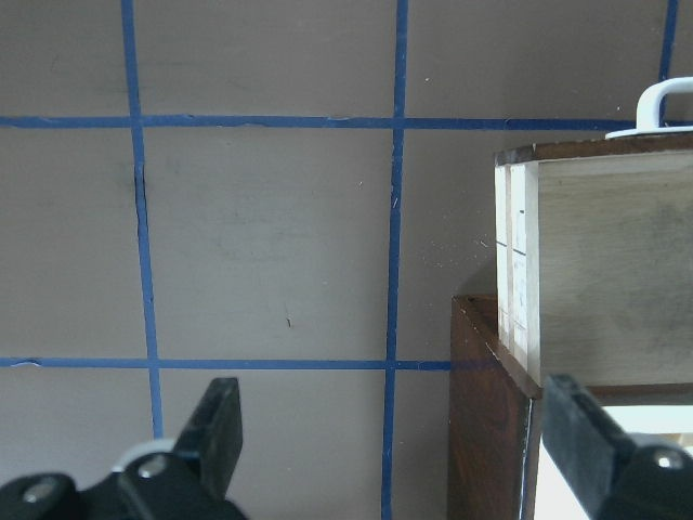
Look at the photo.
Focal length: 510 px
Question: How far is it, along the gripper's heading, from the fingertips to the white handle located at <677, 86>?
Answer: 7.2 in

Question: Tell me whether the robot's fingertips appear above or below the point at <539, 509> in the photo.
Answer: above

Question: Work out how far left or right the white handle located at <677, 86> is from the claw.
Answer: 7.2 in right

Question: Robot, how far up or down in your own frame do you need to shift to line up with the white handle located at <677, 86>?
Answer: 4.4 in up

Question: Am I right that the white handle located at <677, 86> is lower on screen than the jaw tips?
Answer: no

